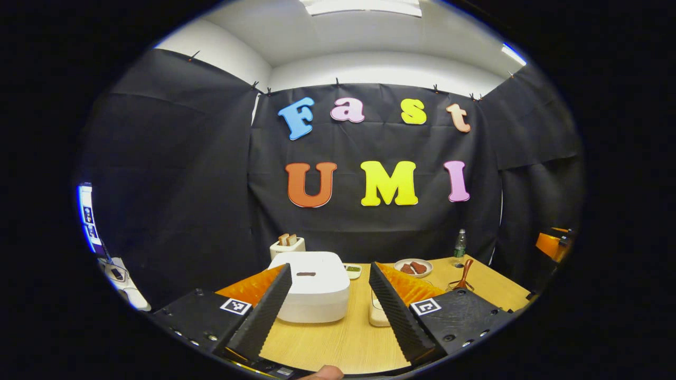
If I'm looking through this camera, how far away is the surface at (249, 175)?
Answer:
It's about 40.4 in away.
distance from camera to the surface at (200, 226)?
Answer:
The surface at (200, 226) sits about 25.3 in away.
Estimate how far from the lens the surface at (414, 183) is.
Answer:
39.6 in, roughly.
Estimate the true distance between the surface at (249, 175) and the surface at (414, 183).
Answer:
About 43.0 in.
Do you think the surface at (219, 285) or the surface at (469, 260) is closer to the camera?
Answer:
The surface at (469, 260) is closest.
